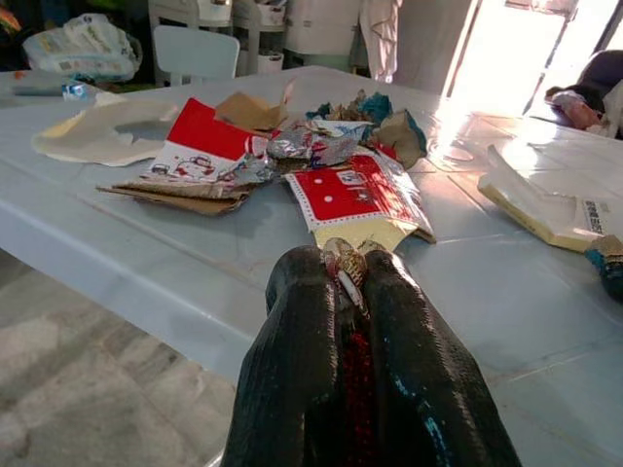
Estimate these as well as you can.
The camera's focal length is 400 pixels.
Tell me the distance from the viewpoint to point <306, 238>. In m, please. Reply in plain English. Around 0.267 metres.
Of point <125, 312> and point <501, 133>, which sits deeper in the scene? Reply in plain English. That would be point <501, 133>.
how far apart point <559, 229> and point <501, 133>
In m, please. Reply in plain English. Roughly 0.361 metres.
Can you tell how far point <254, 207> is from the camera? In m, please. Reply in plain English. Point <254, 207> sits about 0.292 metres away.
